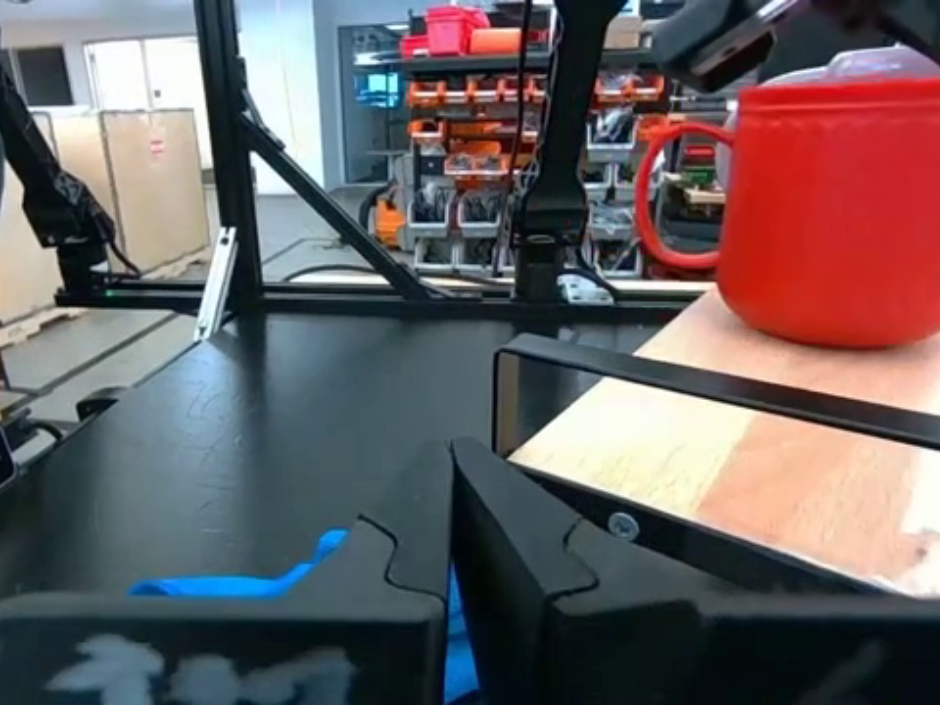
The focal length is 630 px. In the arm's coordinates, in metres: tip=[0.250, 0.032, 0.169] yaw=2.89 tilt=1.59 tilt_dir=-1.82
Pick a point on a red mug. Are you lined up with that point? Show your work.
Red mug: at (866, 185)
Spot straight below the gripper: below the image
Error right in the image ≈ 0.156 m
Error up in the image ≈ 0.124 m
Image right, in the arm's axes = (cos(yaw), sin(yaw)) = (cos(2.89), sin(2.89)) = (-0.969, 0.249)
Image up, in the arm's axes = (-sin(yaw), cos(yaw)) = (-0.249, -0.969)
Move = error right × image right + error up × image up = 0.156 × (-0.969, 0.249) + 0.124 × (-0.249, -0.969) = (-0.182, -0.081) m
New position = tip + move = (0.250, 0.032) + (-0.182, -0.081) = (0.068, -0.049) m
Length of the move = √((-0.182)² + (-0.081)²) = 0.199 m
Lined up (within 0.02 m)? 0.199 ≥ 0.02, so no
